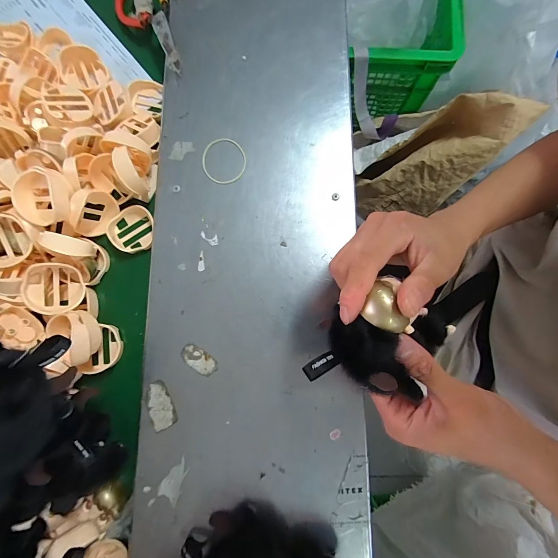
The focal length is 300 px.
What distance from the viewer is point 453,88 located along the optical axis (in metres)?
0.747

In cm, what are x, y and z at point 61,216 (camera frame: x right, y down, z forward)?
(-23.3, -6.8, 32.1)

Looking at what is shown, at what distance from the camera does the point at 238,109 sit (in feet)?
1.234

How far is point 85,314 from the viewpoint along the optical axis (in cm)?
33.4

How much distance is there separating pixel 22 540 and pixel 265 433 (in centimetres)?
23.2

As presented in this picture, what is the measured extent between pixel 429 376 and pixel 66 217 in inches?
14.96

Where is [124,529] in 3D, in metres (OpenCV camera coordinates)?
(-0.163, 0.265, 0.317)

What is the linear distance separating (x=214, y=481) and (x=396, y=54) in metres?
0.776

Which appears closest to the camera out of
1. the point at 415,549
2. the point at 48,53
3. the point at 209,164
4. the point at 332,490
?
the point at 332,490

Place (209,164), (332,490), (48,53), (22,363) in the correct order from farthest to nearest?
(48,53) > (209,164) > (332,490) > (22,363)

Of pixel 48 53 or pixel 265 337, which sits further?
pixel 48 53

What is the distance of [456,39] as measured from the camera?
619 millimetres

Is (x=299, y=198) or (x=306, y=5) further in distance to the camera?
(x=306, y=5)

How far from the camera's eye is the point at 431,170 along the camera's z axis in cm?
60.0

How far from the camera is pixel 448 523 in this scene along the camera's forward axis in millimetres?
536

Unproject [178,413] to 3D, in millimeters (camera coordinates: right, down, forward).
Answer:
(-107, 143, 319)

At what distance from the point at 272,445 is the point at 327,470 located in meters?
0.061

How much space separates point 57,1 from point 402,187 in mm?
664

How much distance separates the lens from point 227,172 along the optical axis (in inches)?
14.23

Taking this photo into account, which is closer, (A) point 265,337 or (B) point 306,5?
(A) point 265,337

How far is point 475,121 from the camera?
56.4 centimetres

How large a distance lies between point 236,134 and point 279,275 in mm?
187

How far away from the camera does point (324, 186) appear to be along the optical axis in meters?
0.360
